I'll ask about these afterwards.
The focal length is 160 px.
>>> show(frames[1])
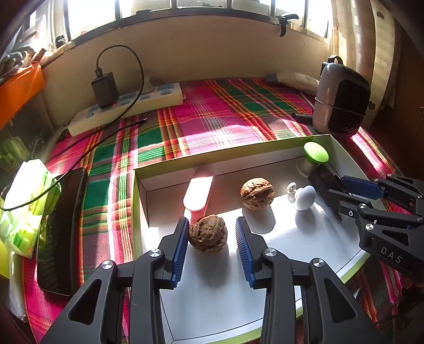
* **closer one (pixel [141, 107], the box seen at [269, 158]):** box seen at [269, 158]
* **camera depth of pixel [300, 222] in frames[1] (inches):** 5.4
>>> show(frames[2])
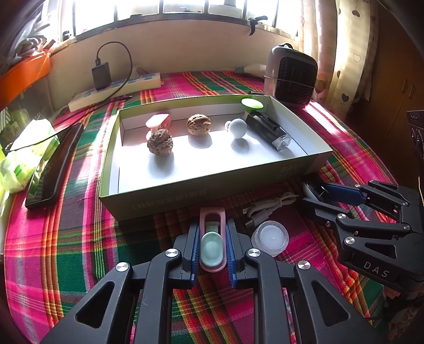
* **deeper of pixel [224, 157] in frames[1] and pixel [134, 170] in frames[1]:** pixel [224, 157] in frames[1]
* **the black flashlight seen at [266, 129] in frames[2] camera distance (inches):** 7.7
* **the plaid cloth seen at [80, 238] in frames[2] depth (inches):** 4.2
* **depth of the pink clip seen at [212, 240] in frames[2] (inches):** 3.9
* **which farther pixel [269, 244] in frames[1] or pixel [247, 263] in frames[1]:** pixel [269, 244] in frames[1]
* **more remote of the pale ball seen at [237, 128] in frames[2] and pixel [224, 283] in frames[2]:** pale ball seen at [237, 128] in frames[2]
